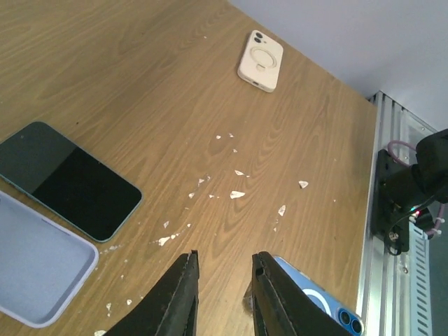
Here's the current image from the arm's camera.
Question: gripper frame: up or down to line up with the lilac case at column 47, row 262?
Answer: down

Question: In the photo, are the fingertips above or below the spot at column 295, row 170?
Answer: below

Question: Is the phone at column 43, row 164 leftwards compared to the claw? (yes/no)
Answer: yes

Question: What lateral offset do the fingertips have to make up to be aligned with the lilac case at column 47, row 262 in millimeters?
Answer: 161 mm left

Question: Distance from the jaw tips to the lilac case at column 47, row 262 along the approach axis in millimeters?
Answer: 116 mm

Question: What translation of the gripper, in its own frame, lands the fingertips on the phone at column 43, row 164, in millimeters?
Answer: 187 mm left, 43 mm down, 186 mm forward

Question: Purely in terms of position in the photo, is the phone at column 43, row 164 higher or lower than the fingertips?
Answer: higher

